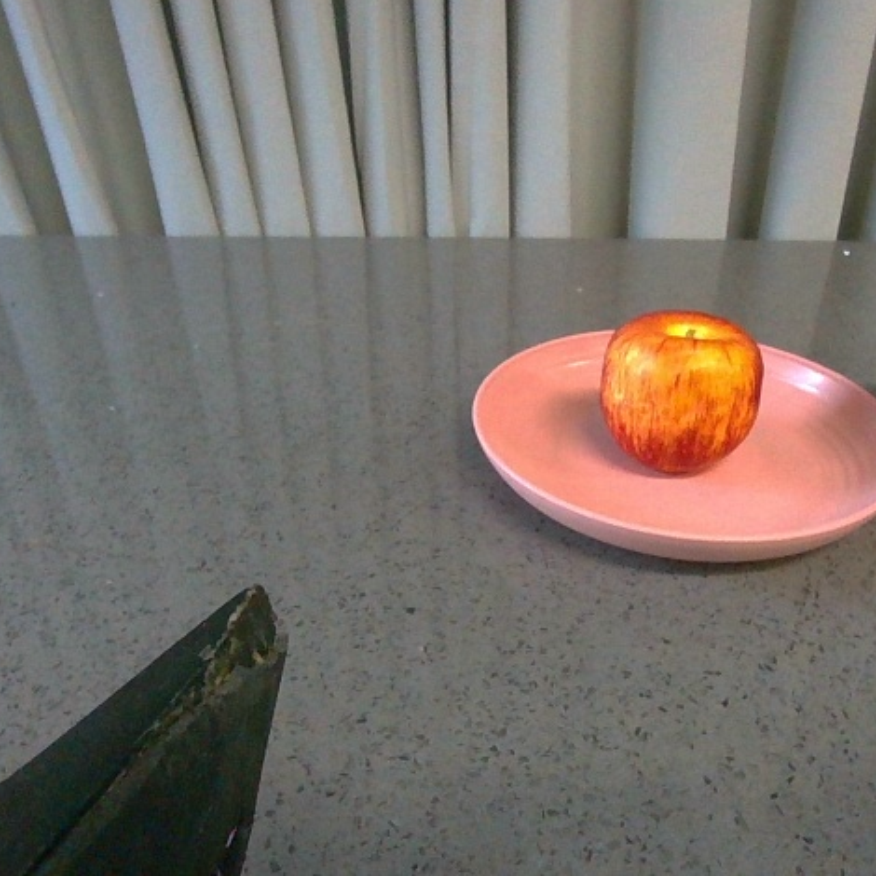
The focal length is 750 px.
**Question:** how much do we shift the wrist sideways to center the fingers on the apple at (683, 371)
**Answer:** Right by 6.3 centimeters

**Question:** how much do we shift the wrist sideways to center the fingers on the plate at (824, 461)
**Answer:** Right by 14.1 centimeters

